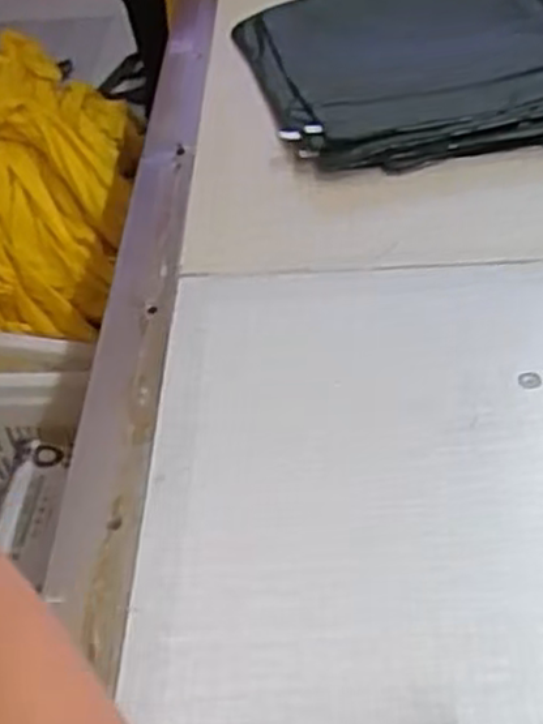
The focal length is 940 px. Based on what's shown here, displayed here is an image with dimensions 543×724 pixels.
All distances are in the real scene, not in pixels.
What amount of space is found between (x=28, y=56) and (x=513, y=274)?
1116 mm

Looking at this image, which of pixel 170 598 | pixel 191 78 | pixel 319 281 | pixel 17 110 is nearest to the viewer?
pixel 170 598

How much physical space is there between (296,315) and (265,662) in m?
0.267

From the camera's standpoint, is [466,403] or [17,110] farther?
[17,110]

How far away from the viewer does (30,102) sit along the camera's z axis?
1.441 metres

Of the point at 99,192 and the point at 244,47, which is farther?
the point at 99,192

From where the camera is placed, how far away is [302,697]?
1.497 feet

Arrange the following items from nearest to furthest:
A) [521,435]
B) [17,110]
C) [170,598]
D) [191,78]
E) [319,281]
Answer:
[170,598], [521,435], [319,281], [191,78], [17,110]

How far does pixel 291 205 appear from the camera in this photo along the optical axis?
2.451 feet

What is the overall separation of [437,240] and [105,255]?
2.687 feet

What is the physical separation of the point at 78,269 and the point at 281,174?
70.9 cm

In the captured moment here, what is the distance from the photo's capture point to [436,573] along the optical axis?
50.2 cm

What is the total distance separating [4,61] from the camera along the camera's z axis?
1504mm

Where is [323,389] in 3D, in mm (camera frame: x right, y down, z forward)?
(34, 18, 612)

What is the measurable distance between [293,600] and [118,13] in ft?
8.495

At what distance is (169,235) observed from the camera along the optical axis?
0.727 metres

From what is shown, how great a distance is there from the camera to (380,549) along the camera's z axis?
20.35 inches

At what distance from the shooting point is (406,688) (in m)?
0.452

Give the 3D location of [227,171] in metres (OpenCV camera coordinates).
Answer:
(-0.037, -0.160, 0.785)

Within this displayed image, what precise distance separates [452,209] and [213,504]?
1.058ft

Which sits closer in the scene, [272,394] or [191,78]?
[272,394]

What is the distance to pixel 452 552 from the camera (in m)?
0.510

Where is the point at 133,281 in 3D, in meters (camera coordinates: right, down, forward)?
(-0.100, -0.059, 0.686)
